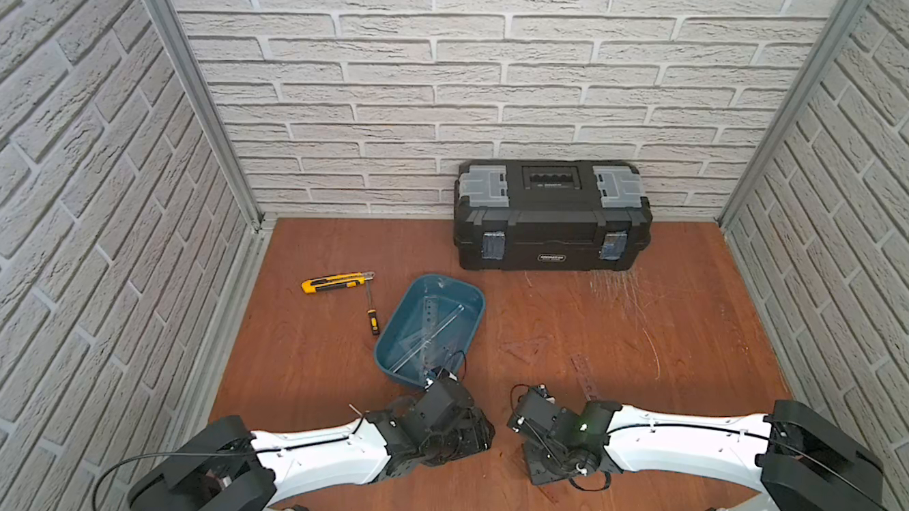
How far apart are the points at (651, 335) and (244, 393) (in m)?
0.82
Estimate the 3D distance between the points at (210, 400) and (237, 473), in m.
0.54
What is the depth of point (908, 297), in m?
0.75
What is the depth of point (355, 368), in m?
0.97
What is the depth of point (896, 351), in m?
0.77
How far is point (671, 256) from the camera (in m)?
1.18
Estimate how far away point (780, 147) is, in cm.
105.7
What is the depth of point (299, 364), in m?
0.98
